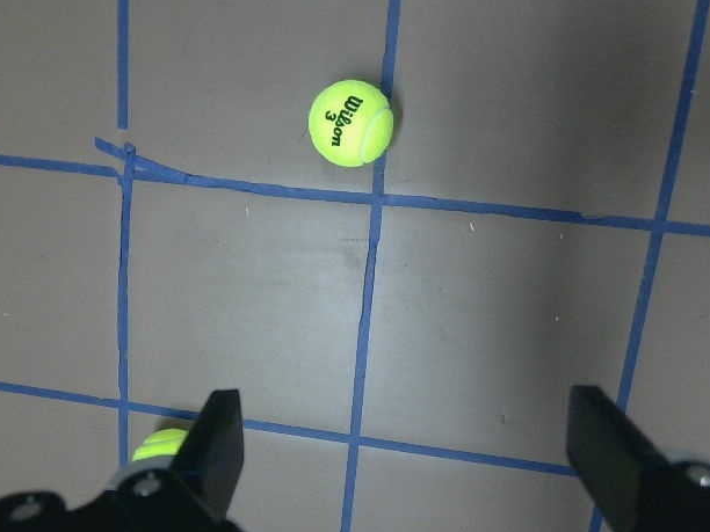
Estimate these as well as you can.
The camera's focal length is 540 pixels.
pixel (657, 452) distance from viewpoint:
109 millimetres.
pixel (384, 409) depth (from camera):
521 millimetres.
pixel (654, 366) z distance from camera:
476 millimetres.
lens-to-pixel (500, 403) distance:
503 millimetres.
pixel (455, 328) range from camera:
494 millimetres.
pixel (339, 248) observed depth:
492 millimetres.
